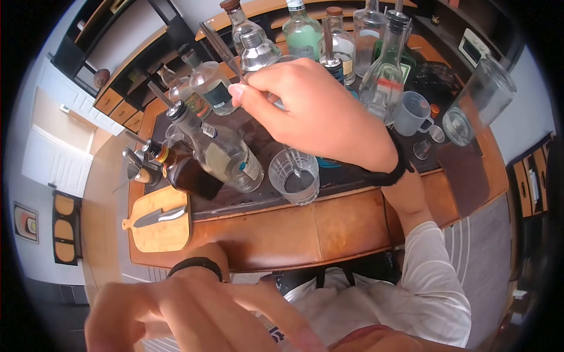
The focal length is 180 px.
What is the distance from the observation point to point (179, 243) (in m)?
0.39

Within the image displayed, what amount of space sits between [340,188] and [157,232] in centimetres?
50.4

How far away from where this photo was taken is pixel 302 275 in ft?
1.72

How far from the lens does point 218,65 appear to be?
35.3cm

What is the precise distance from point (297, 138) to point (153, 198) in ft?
1.73

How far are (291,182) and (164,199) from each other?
367 millimetres

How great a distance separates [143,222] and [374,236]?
2.106ft

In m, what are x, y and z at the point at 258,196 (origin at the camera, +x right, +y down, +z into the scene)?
(-0.060, 0.033, 0.391)

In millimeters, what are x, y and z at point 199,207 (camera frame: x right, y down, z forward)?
(-220, 66, 419)

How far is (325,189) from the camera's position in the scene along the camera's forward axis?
35.9 cm

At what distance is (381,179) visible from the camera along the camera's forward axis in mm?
165

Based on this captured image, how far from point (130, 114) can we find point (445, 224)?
2.38m

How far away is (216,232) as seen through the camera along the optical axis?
386 millimetres

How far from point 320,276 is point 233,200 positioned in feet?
1.13

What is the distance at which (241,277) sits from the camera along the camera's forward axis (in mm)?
985

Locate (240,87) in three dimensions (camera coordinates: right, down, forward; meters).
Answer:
(-0.036, -0.077, 0.130)

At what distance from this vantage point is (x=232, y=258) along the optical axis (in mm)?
365

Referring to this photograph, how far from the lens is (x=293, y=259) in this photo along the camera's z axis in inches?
13.35
